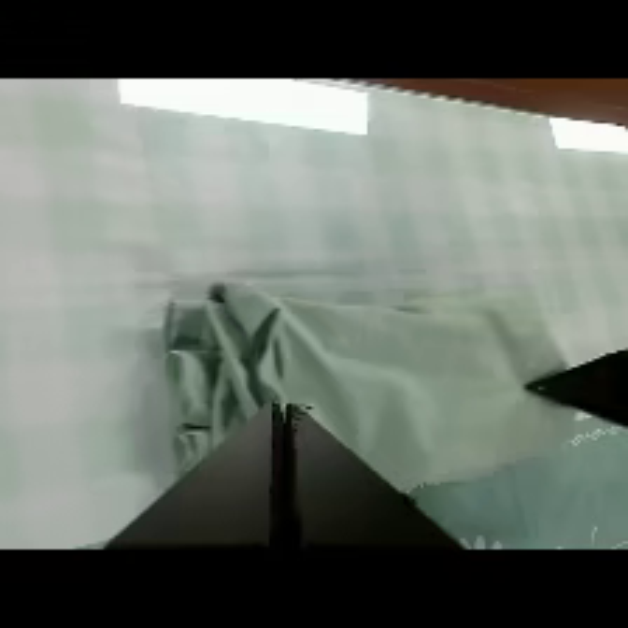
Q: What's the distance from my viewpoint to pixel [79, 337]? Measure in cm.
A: It's about 45.0 centimeters away.
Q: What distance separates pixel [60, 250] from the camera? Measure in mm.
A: 459 millimeters.
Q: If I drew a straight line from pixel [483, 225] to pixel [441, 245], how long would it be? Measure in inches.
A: Approximately 3.0 inches.
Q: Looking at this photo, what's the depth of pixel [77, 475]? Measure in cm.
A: Roughly 42.5 centimeters from the viewpoint.
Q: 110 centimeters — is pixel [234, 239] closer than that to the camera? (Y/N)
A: Y
